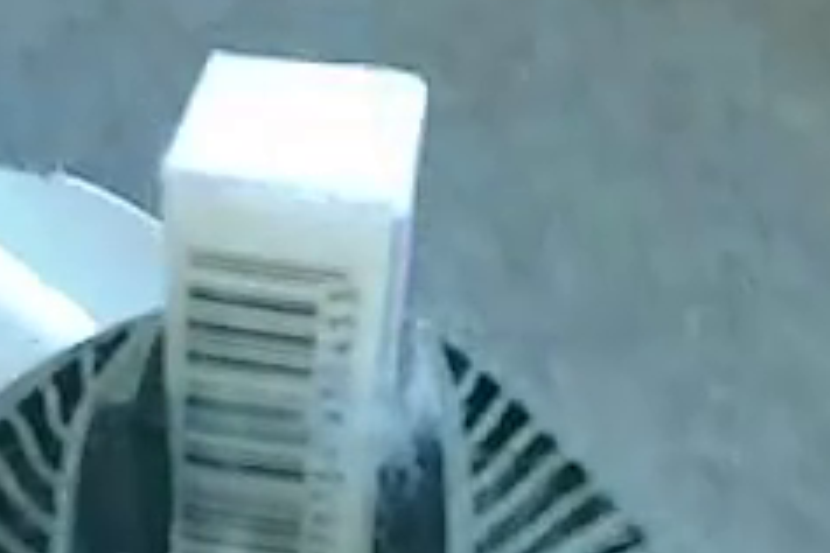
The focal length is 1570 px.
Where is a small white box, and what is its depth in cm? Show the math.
Position in the image: (285, 383)
Edges: (170, 428), (397, 443)
Size in the image = √((397 - 170)² + (443 - 428)²) = 227 px
True size ≈ 1.7 cm
Distance from the camera = focal length · true size / size in the image = 1570 · 1.7 / 227 = 11.8 cm
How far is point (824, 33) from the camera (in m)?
0.473
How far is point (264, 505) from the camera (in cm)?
11.8
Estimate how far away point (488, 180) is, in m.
0.434
